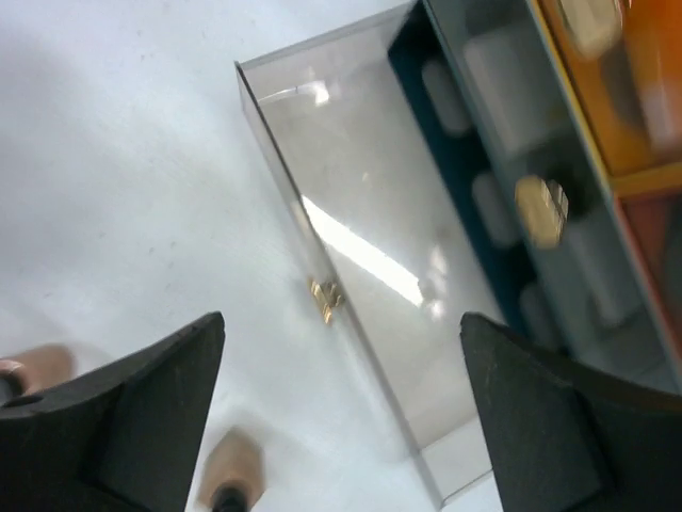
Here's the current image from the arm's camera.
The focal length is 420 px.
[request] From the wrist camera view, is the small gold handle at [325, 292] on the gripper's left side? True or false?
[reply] True
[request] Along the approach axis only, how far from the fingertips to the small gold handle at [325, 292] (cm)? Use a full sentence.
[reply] The approach depth from the fingertips to the small gold handle at [325, 292] is about 10.2 cm.
